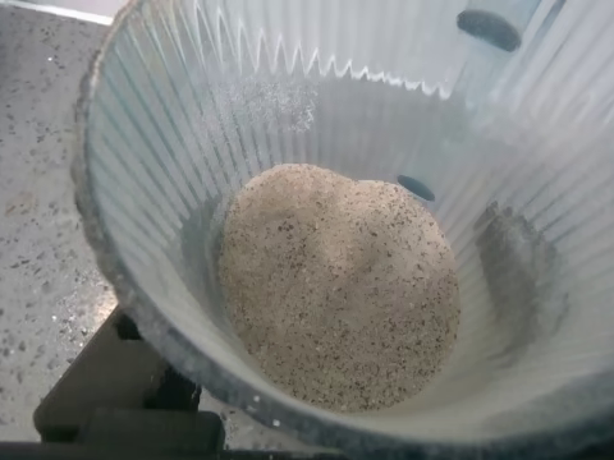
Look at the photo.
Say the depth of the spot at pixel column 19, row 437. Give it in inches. 6.1 inches or so.
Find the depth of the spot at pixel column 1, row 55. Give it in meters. Maybe 0.247 meters.
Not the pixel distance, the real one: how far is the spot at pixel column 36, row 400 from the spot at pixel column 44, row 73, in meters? ~0.183 meters
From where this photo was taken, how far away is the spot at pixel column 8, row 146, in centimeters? Close to 21.7 centimeters.
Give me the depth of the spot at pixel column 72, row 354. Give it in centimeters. That's 17.2 centimeters.
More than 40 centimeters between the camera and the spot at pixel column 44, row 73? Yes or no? No
